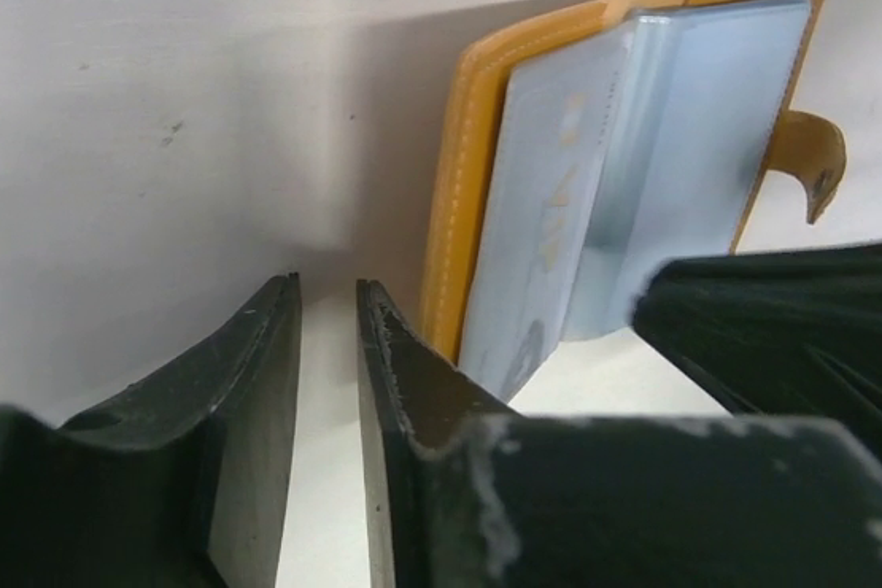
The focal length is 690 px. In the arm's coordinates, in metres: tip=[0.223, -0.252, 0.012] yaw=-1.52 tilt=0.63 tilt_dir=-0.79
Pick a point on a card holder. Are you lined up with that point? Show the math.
Card holder: pixel (620, 119)
Where the gripper would land, going straight down: (315, 276)
Error right in the picture: about 0.076 m
Error up in the picture: about 0.028 m
Picture right, in the arm's axes = (cos(yaw), sin(yaw)) = (cos(-1.52), sin(-1.52)) = (0.051, -0.999)
Picture up, in the arm's axes = (-sin(yaw), cos(yaw)) = (0.999, 0.051)
Move = error right * picture right + error up * picture up = 0.076 * (0.051, -0.999) + 0.028 * (0.999, 0.051) = (0.032, -0.074) m
Goal = tip + move = (0.223, -0.252) + (0.032, -0.074) = (0.255, -0.326) m
Distance to move = sqrt(0.032^2 + (-0.074)^2) = 0.081 m
Lined up (within 0.02 m)? 0.081 >= 0.02, so no
